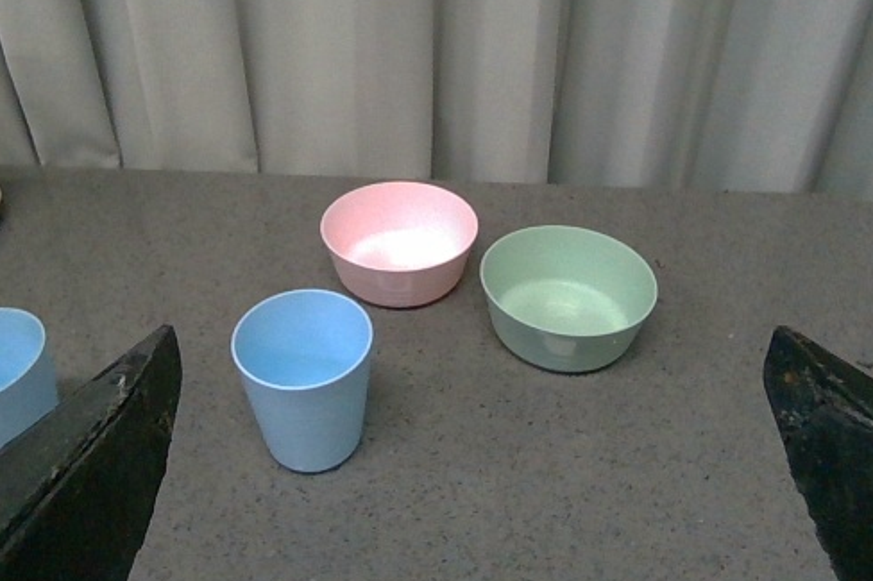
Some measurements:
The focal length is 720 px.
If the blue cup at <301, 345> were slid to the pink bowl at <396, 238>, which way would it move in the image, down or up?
Up.
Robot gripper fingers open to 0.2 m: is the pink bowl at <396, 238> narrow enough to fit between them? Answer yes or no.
Yes.
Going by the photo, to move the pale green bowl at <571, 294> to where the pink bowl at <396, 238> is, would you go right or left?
Left.
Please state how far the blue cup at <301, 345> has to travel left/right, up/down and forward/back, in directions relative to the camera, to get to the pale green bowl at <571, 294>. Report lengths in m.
Right by 0.19 m, then up by 0.02 m, then forward by 0.10 m.
